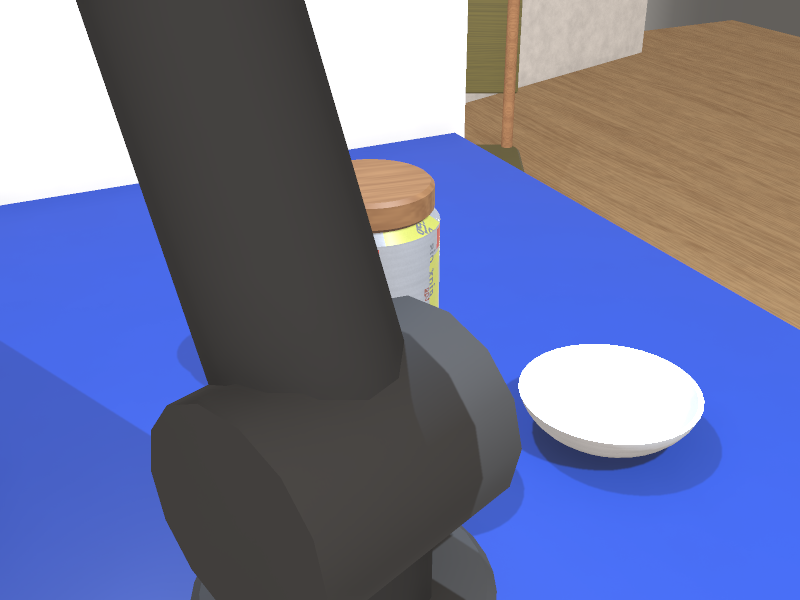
* **the spot at [628, 75] depth from viewpoint (inches):** 186
* **range to the bowl near [610, 399] (inches):** 22
* **distance the bowl near [610, 399] to the spot at [675, 123] (inches):** 146
* **relative depth the spot at [675, 123] wrt the spot at [389, 543] (inches):** 146
* **the spot at [638, 5] depth estimate (inches):** 196
* **the spot at [442, 228] range from camera (inches):** 31
* **depth reading for the spot at [459, 325] (inches):** 14
* **the spot at [406, 364] camera distance (inches):** 13
